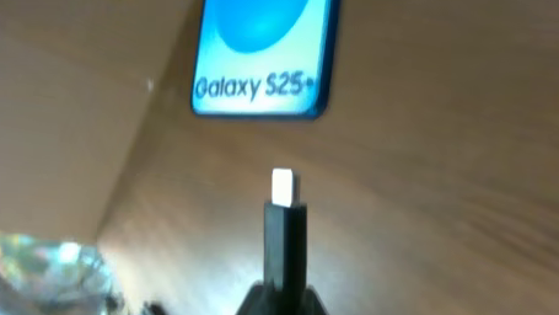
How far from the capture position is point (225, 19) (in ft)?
0.581

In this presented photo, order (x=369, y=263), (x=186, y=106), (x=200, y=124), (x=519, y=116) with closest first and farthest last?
(x=519, y=116)
(x=369, y=263)
(x=200, y=124)
(x=186, y=106)

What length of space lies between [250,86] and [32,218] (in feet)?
2.873

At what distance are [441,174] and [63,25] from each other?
0.738m

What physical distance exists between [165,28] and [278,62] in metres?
0.789

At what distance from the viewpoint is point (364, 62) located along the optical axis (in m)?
0.470

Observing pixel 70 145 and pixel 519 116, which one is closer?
pixel 519 116

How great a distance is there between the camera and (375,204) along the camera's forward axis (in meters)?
0.403

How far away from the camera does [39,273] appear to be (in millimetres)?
2883

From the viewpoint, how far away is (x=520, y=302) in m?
0.288

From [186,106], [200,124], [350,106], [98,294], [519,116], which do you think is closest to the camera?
[519,116]

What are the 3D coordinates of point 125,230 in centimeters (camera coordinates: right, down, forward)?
(-30.9, 14.8, 81.1)

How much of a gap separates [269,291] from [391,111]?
36.5 centimetres

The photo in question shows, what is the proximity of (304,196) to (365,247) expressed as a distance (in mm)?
109

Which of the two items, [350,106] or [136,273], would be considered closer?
[350,106]

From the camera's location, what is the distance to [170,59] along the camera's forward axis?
89.2 centimetres

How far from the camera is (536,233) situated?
29.3 centimetres

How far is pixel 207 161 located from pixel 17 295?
347 millimetres

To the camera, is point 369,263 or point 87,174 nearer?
point 369,263

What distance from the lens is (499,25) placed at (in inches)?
14.17

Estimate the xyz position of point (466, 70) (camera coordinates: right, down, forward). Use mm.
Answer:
(177, -82, 371)

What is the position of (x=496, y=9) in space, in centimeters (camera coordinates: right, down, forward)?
(20.4, -13.9, 36.5)

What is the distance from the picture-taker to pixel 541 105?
31.5 cm
